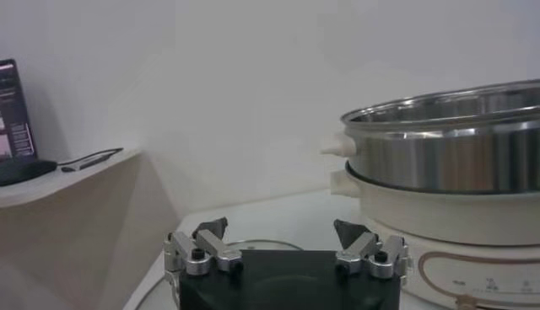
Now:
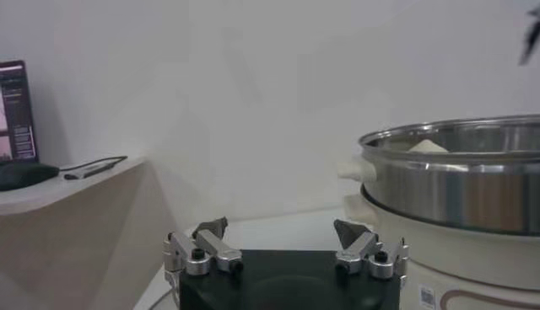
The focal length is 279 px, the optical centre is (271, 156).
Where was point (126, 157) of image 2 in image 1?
[121, 149]
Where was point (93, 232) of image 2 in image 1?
[96, 224]
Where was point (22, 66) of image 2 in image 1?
[13, 66]
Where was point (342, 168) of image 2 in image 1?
[327, 143]
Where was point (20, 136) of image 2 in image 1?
[18, 134]
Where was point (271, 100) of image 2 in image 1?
[261, 85]
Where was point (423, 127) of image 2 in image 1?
[405, 102]
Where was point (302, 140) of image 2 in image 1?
[294, 123]
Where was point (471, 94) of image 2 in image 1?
[461, 68]
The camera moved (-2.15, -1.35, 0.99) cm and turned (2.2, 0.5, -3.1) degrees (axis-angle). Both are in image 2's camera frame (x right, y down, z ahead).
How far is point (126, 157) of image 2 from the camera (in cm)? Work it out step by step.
Same point in image 1: (121, 149)
Lens distortion: small
Without the rotation = (121, 149) rotated by (-2.2, -0.5, 3.1) degrees = (118, 152)
Disparity in x = 118 − 126 = -8 px, too small to triangulate
Depth by eye ≈ 67.0 cm
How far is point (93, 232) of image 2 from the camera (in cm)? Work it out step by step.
Same point in image 1: (96, 224)
Lens distortion: small
Without the rotation = (96, 224) rotated by (-2.2, -0.5, 3.1) degrees = (87, 226)
Disparity in x = 87 − 93 = -6 px, too small to triangulate
Depth by eye ≈ 76.5 cm
